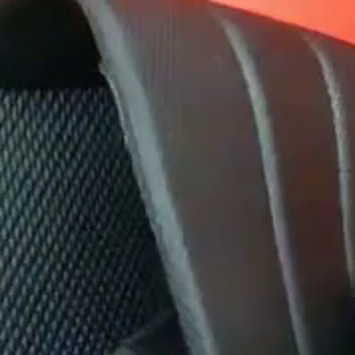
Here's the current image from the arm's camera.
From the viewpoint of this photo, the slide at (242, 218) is 7.9 centimeters away.
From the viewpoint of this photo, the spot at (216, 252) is 7.4 centimeters away.
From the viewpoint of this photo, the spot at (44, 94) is 11.1 centimeters away.
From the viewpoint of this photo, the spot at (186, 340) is 7.2 centimeters away.
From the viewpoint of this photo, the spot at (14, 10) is 9.6 centimeters away.
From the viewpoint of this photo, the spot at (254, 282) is 7.8 centimeters away.
